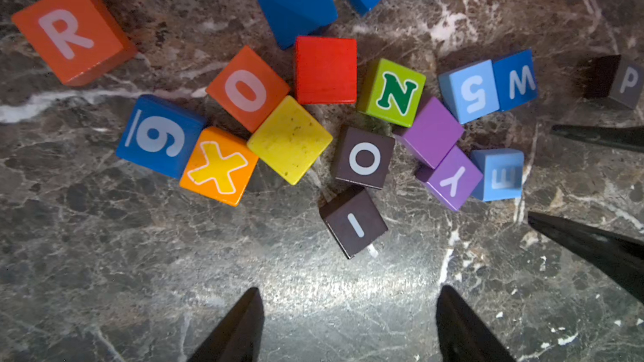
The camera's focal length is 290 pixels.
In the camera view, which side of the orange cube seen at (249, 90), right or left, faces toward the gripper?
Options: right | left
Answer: right
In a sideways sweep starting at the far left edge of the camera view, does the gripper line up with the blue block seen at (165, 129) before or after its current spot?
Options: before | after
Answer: before
